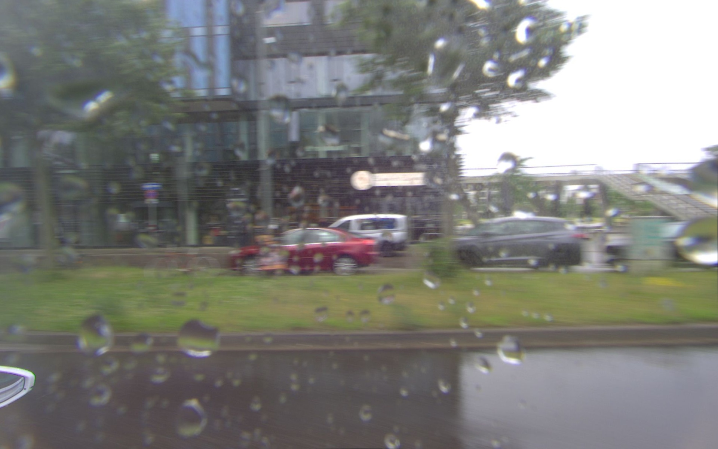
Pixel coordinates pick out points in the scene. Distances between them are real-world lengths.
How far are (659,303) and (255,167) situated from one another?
2003 cm

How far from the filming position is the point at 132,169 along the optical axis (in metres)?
23.0

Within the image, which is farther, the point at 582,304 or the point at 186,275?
the point at 186,275

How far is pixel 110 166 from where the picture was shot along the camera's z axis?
22939 millimetres

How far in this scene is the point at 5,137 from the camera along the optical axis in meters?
9.72

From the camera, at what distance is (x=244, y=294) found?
6918 mm

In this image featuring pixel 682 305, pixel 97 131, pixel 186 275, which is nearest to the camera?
pixel 682 305

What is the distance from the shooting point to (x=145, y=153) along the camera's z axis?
34362 mm

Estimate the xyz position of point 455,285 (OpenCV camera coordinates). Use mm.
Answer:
(2024, 1101, 7760)

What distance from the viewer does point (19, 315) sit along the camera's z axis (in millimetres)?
5602

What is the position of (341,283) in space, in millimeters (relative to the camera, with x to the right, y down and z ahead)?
(-411, 1124, 8189)

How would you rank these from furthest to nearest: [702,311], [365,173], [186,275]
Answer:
[365,173]
[186,275]
[702,311]

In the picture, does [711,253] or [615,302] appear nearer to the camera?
[615,302]

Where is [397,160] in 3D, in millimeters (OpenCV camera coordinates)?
(2231, -4020, 21615)

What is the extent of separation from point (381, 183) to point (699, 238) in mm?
13873

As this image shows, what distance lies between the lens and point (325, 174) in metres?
22.2

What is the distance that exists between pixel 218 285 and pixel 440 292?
489 centimetres

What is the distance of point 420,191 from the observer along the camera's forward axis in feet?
70.8

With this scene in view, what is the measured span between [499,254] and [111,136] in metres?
10.2

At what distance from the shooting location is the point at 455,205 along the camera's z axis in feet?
27.5

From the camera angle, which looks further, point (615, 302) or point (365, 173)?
point (365, 173)

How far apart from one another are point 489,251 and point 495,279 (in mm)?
2074

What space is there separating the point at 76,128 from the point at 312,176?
14.2 m
